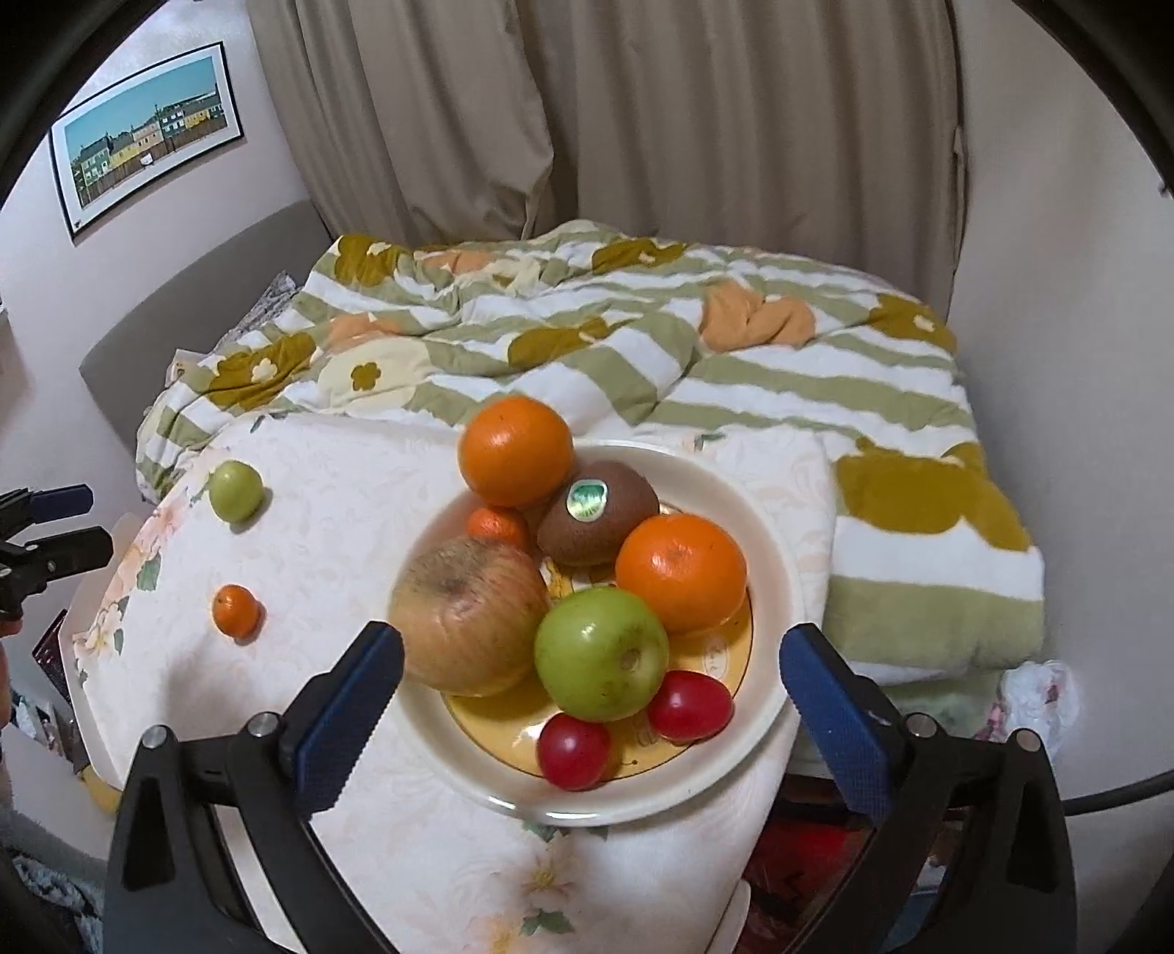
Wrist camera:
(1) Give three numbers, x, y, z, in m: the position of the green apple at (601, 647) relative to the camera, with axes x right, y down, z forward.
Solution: (0.005, 0.050, 0.149)
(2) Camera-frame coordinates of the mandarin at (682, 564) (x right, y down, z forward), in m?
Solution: (0.039, 0.026, 0.181)
